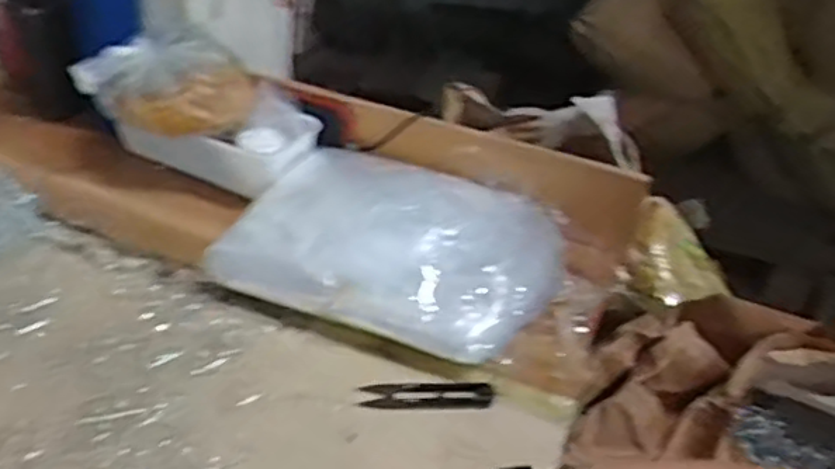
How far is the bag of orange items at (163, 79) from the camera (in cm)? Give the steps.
Edge pixels: (76, 87), (254, 82)
Real size across the view ≈ 16.8 cm
Size in pixels = √((254 − 76)² + (87 − 82)²) = 178 px
Focal length ≈ 790 px
Depth = focal length × real size / size in pixels = 790 × 16.8 / 178 = 74.6 cm
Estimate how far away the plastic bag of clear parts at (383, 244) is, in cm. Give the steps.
Edge pixels: (253, 201), (551, 299)
Real size across the view ≈ 27.7 cm
Size in pixels = √((551 − 253)² + (299 − 201)²) = 314 px
Depth = focal length × real size / size in pixels = 790 × 27.7 / 314 = 69.7 cm
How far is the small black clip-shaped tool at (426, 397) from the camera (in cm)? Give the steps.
Edge pixels: (358, 390), (494, 390)
Real size across the view ≈ 10.2 cm
Size in pixels = 494 − 358 = 136 px
Depth = focal length × real size / size in pixels = 790 × 10.2 / 136 = 59.2 cm
